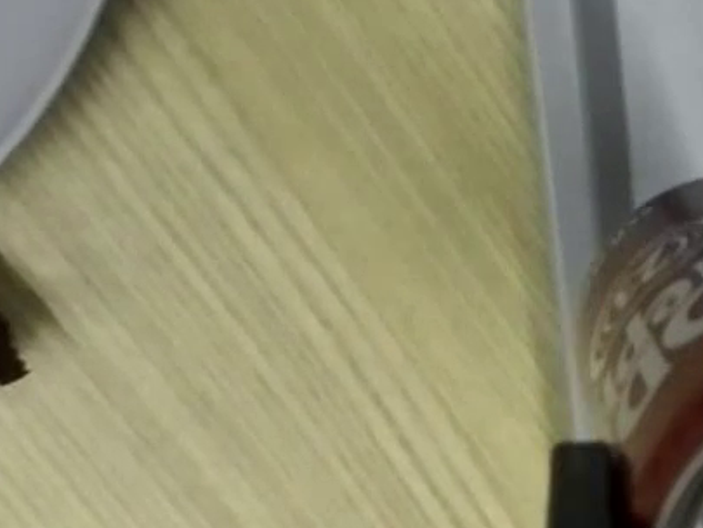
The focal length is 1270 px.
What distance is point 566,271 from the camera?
0.953ft

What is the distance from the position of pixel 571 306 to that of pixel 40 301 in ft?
0.400

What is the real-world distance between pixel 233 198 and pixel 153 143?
21 millimetres

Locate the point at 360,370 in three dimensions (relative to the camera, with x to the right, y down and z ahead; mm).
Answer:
(2, 26, 310)

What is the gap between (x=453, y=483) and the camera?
12.44 inches

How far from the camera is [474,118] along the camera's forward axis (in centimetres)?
29.2

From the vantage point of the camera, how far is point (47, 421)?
321 millimetres

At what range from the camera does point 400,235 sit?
0.301 meters

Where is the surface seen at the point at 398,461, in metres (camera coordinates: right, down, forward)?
(0.012, 0.049, 0.316)

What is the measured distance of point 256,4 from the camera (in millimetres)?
290

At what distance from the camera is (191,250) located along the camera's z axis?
0.306 metres

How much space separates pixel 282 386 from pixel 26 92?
85 mm

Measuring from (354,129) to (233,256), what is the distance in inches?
1.62

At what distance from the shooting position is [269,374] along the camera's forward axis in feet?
1.026

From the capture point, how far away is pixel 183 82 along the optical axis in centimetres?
29.6

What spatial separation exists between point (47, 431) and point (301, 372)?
0.203ft

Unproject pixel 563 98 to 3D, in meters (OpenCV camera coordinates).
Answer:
(0.047, -0.036, 0.280)

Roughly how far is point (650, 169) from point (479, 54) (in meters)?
0.046
